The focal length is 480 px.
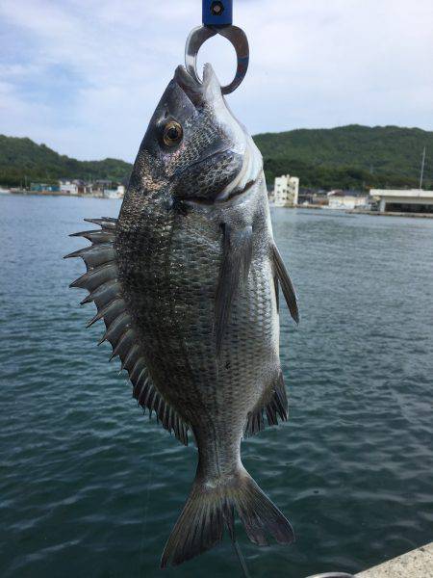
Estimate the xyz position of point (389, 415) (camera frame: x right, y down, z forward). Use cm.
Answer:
(352, 258, 970)

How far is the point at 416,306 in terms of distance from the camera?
2006 cm

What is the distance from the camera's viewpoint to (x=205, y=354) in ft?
8.16

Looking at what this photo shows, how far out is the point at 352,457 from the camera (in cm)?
802

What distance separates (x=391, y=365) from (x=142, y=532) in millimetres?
8719

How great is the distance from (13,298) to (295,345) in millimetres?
11412

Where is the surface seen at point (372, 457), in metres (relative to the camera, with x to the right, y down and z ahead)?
(2.65, 2.84, 8.05)

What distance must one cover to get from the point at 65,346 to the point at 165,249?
39.1 feet

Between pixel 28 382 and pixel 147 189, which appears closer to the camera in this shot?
pixel 147 189

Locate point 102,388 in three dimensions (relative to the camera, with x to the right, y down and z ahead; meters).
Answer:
(-2.54, 2.22, 10.60)

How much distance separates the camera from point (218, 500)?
2.59 m

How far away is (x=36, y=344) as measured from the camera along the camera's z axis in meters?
13.4

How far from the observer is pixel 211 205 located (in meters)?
2.35

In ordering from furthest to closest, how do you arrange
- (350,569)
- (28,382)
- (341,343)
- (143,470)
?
(341,343) > (28,382) > (143,470) > (350,569)

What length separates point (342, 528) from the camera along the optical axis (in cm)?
624

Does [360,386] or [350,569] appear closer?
[350,569]

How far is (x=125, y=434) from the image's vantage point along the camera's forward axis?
8.61 meters

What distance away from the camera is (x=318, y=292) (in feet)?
73.3

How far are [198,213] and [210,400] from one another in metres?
1.01

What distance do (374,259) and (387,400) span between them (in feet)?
86.4

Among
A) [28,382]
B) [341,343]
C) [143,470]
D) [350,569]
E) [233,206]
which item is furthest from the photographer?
[341,343]

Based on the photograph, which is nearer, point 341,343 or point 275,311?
point 275,311

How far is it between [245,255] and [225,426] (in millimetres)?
979
